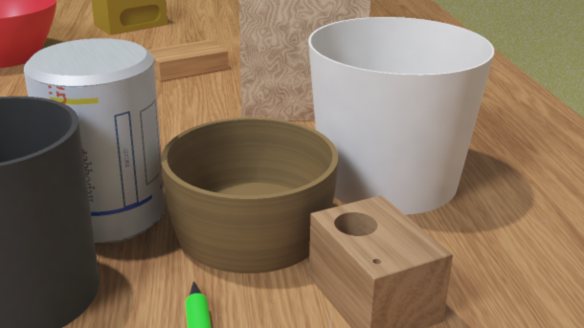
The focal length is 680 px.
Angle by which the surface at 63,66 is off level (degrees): 0°
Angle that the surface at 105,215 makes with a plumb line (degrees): 0°
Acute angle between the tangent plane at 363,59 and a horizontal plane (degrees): 84°
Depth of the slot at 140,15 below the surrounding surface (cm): 0.6 cm
